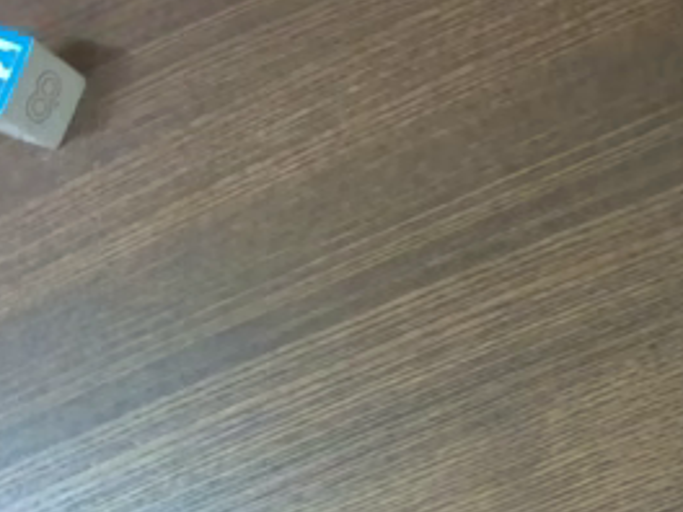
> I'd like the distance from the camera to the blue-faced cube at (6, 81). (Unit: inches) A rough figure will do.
13 inches.
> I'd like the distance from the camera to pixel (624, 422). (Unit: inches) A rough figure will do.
10 inches.
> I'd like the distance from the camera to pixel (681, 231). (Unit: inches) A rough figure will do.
10 inches.
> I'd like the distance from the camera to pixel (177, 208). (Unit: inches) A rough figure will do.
13 inches.
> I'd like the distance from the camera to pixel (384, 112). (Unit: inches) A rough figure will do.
12 inches.
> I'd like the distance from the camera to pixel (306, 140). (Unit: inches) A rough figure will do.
12 inches.
